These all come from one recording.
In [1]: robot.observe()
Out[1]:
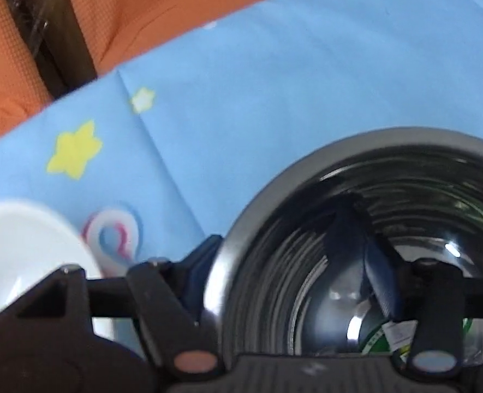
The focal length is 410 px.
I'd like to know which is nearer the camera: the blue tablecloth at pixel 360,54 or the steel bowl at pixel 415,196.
I'd say the steel bowl.

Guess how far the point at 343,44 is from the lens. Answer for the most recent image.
It's roughly 23.7 cm from the lens.

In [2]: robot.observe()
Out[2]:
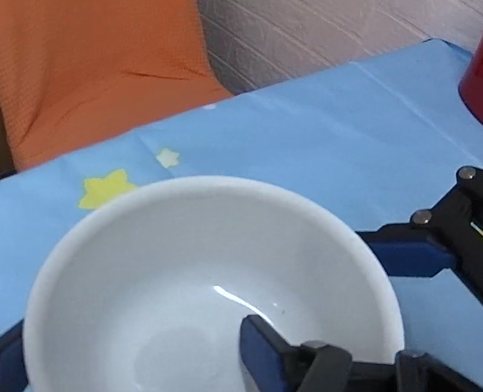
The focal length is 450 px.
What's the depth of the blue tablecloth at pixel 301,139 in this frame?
34.4 cm or so.

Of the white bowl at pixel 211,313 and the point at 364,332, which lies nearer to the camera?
I'd say the point at 364,332.

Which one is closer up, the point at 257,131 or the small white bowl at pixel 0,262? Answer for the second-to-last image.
The nearer one is the small white bowl at pixel 0,262.

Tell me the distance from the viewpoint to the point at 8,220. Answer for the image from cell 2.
I'd estimate 24.0 cm.

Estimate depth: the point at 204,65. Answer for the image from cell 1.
The depth is 24.1 cm.

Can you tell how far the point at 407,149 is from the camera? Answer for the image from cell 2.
Roughly 36.9 cm from the viewpoint.

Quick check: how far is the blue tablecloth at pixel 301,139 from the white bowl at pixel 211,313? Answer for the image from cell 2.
I get 21.3 cm.

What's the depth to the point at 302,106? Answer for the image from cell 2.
Depth: 37.6 cm.

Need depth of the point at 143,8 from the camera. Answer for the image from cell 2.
The point at 143,8 sits about 69.8 cm away.

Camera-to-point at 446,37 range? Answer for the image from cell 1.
About 23.3 cm.

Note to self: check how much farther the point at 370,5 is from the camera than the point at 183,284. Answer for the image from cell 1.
Roughly 13.8 cm farther from the camera.

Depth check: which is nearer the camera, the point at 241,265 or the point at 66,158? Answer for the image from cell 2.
The point at 241,265, I think.

